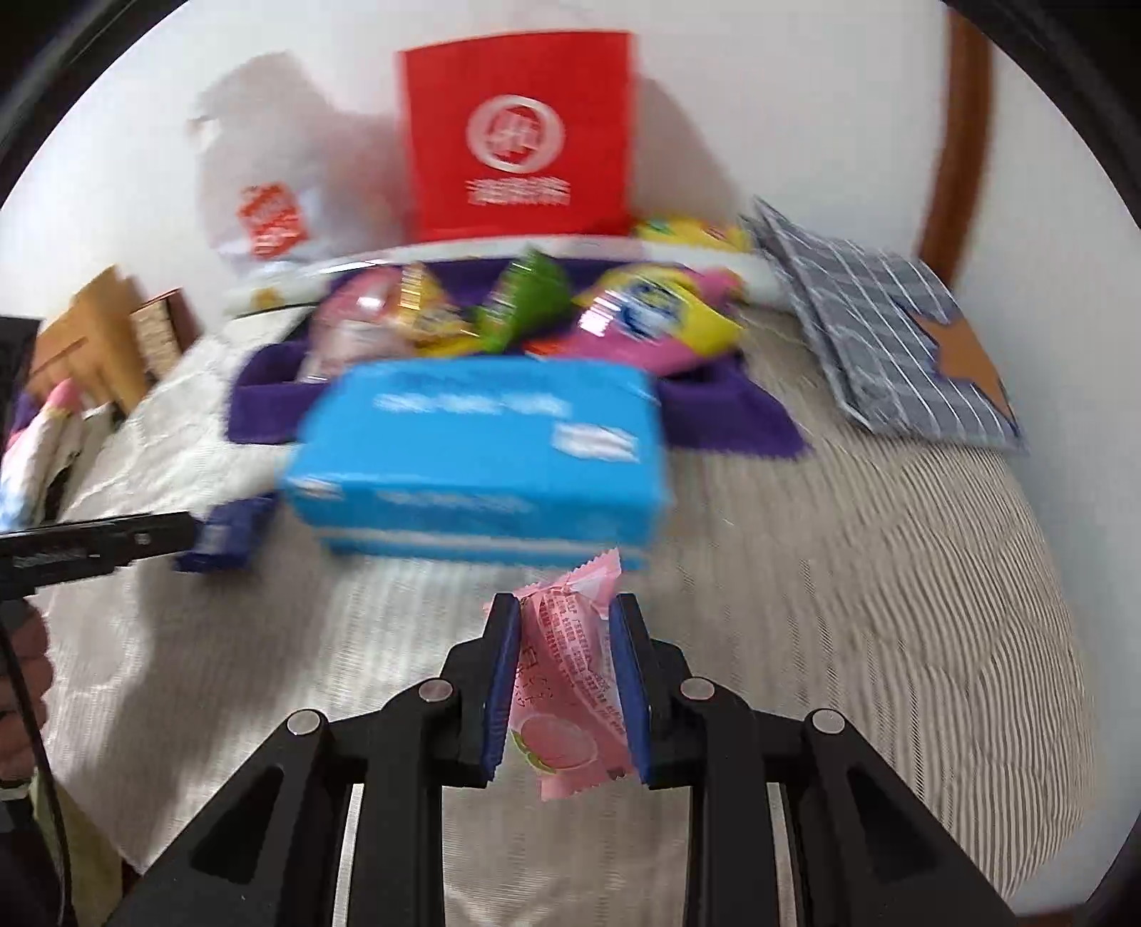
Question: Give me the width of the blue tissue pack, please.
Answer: 94 mm.

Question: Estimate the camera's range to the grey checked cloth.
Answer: 293 mm.

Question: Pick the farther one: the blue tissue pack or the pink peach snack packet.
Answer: The blue tissue pack.

